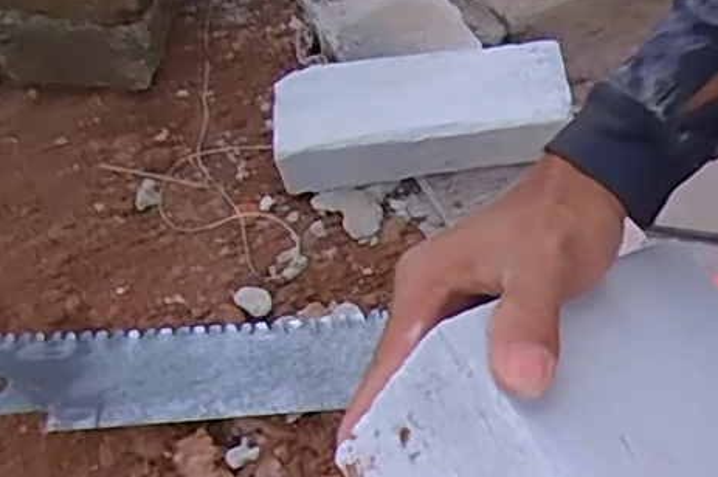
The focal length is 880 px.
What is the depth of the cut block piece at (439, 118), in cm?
61.0
